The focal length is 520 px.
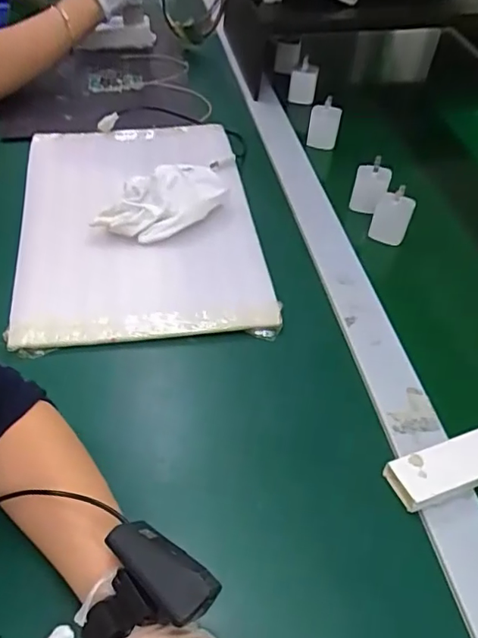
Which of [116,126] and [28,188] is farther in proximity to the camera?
[116,126]

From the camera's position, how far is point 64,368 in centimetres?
50.6

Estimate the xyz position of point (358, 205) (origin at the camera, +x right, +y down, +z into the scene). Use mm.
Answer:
(150, -137, 722)

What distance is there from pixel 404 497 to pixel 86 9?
2.930 feet

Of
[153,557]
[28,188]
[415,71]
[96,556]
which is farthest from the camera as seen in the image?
[415,71]

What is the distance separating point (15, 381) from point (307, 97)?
2.401ft

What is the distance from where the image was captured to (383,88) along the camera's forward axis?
117.8cm

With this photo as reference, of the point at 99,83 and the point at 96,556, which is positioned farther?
the point at 99,83

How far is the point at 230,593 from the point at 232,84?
78.9cm

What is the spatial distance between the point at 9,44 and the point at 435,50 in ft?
2.66

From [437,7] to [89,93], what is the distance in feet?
1.72

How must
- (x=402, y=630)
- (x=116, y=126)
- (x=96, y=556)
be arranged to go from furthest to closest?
(x=116, y=126) > (x=402, y=630) > (x=96, y=556)

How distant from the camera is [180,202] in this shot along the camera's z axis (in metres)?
0.63

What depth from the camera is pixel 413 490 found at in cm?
40.1

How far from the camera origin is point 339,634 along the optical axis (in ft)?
1.37

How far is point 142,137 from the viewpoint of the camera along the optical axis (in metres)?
0.79

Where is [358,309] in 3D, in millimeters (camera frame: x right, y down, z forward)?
(124, -5, 573)

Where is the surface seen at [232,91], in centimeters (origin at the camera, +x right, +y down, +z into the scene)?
(-1.7, -35.7, 93.0)

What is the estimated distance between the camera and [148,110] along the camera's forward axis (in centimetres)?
78.7

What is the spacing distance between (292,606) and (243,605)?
1.78 inches

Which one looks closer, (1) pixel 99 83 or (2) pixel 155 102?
(2) pixel 155 102

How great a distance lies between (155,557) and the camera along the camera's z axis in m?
0.28

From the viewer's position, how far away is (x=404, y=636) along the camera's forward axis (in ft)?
1.32
